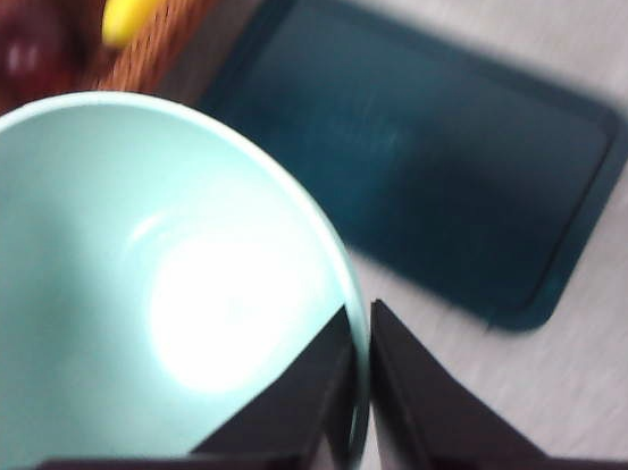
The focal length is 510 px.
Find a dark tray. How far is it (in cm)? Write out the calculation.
Position in the image: (457, 166)
Edge pixels: (228, 58), (589, 233)
Apparent span = √((589 - 228)² + (233 - 58)²) = 401 px
True span ≈ 26.6 cm
Depth = focal length × true span / apparent span = 510 × 26.6 / 401 = 33.8 cm
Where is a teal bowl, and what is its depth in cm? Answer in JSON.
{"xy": [166, 268], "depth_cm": 15.8}
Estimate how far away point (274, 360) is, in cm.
15.3
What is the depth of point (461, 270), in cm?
31.1
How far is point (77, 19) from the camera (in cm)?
38.5
